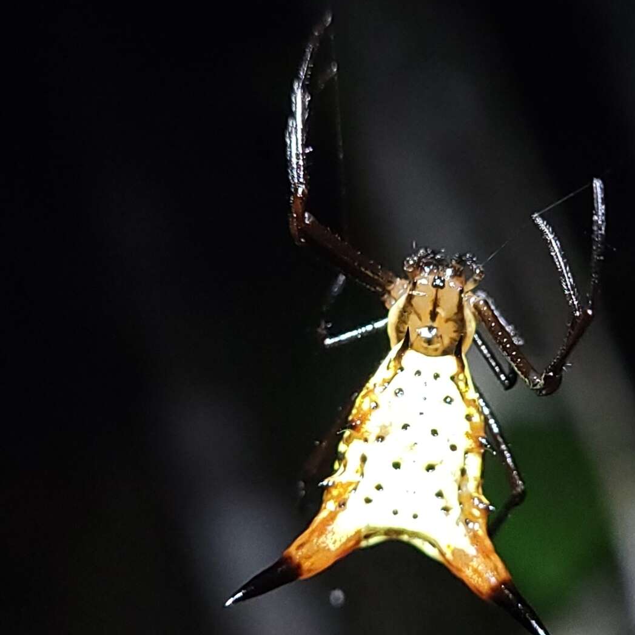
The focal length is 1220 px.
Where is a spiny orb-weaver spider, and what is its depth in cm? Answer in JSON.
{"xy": [419, 402], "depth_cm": 3.0}
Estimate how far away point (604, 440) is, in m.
0.044
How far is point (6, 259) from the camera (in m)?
0.045
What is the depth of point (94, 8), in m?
0.044
